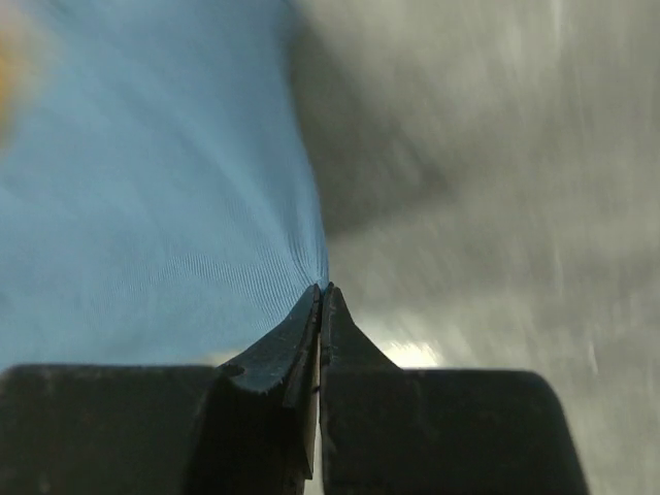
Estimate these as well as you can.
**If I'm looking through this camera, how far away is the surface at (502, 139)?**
~26.6 cm

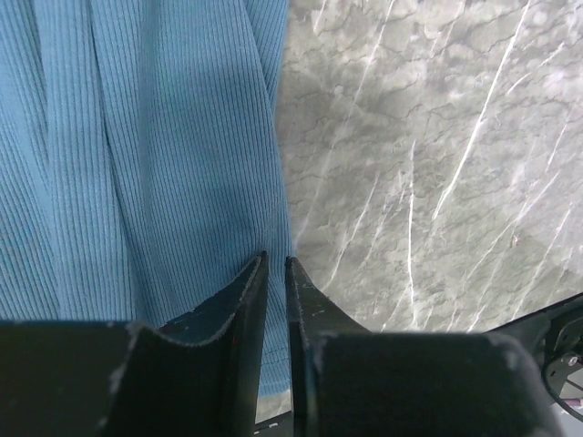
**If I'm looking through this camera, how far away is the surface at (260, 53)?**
~12.8 cm

